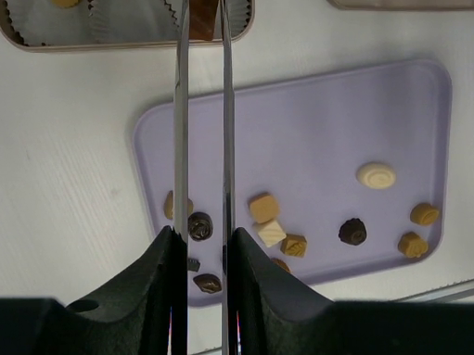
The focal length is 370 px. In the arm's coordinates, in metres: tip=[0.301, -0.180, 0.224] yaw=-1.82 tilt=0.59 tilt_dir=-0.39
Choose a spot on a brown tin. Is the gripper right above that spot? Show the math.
Brown tin: at (100, 44)
Going straight down, the gripper lands at: (185, 148)
Offset right in the picture ≈ -0.062 m
Offset up in the picture ≈ 0.086 m
Picture right, in the arm's axes = (cos(yaw), sin(yaw)) = (cos(-1.82), sin(-1.82)) = (-0.247, -0.969)
Picture up, in the arm's axes = (-sin(yaw), cos(yaw)) = (0.969, -0.247)
Move = offset right × picture right + offset up × picture up = -0.062 × (-0.247, -0.969) + 0.086 × (0.969, -0.247) = (0.099, 0.039) m
Goal = tip + move = (0.301, -0.180) + (0.099, 0.039) = (0.400, -0.141) m
Distance to move = √(0.099² + 0.039²) = 0.106 m
Lined up (within 0.02 m)? 0.106 ≥ 0.02, so no
